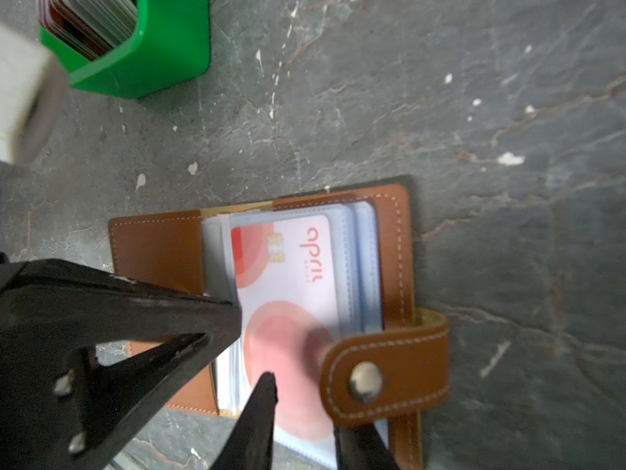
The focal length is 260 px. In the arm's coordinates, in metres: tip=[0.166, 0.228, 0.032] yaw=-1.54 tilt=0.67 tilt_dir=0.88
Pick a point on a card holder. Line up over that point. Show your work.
Card holder: pixel (155, 243)
Going straight down, the gripper lands at: (316, 371)
Error right in the picture: about -0.089 m
Error up in the picture: about 0.046 m
Picture right, in the arm's axes = (cos(yaw), sin(yaw)) = (cos(-1.54), sin(-1.54)) = (0.031, -1.000)
Picture up, in the arm's axes = (-sin(yaw), cos(yaw)) = (1.000, 0.031)
Move = error right * picture right + error up * picture up = -0.089 * (0.031, -1.000) + 0.046 * (1.000, 0.031) = (0.043, 0.090) m
Goal = tip + move = (0.166, 0.228) + (0.043, 0.090) = (0.209, 0.318) m
Length of the move = sqrt(0.043^2 + 0.090^2) = 0.100 m
Lined up already (within 0.02 m)? 0.100 >= 0.02, so no
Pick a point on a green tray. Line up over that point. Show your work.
Green tray: pixel (163, 56)
Going straight down, the gripper lands at: (316, 371)
Error right in the picture: about -0.067 m
Error up in the picture: about 0.124 m
Picture right, in the arm's axes = (cos(yaw), sin(yaw)) = (cos(-1.54), sin(-1.54)) = (0.031, -1.000)
Picture up, in the arm's axes = (-sin(yaw), cos(yaw)) = (1.000, 0.031)
Move = error right * picture right + error up * picture up = -0.067 * (0.031, -1.000) + 0.124 * (1.000, 0.031) = (0.122, 0.071) m
Goal = tip + move = (0.166, 0.228) + (0.122, 0.071) = (0.288, 0.299) m
Length of the move = sqrt(0.122^2 + 0.071^2) = 0.141 m
Lined up already (within 0.02 m)? 0.141 >= 0.02, so no
